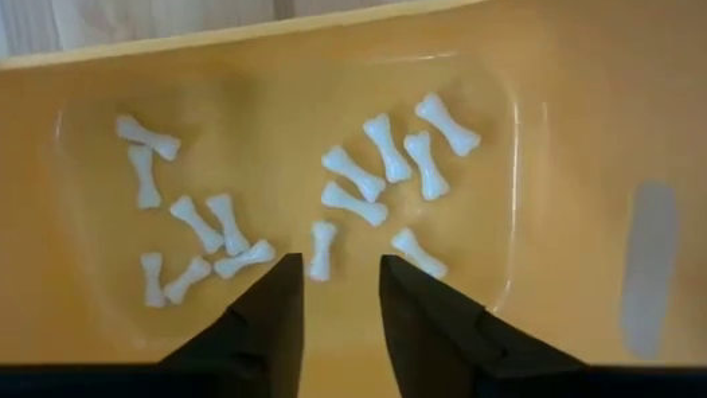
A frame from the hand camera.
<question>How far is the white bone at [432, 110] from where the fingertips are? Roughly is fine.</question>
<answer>About 7 cm.</answer>
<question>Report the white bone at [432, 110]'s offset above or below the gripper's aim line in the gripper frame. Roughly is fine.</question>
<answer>Up: 3 cm.</answer>
